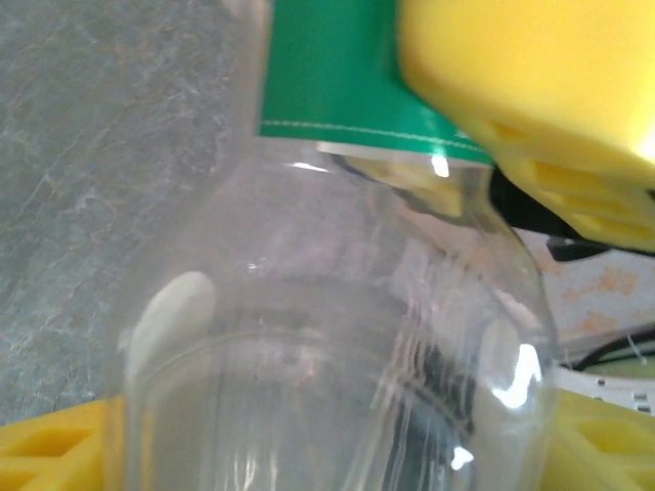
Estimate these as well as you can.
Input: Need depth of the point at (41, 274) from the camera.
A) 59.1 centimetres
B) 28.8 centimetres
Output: B
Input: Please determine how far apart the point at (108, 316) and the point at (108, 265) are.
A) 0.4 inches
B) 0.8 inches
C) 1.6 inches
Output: C
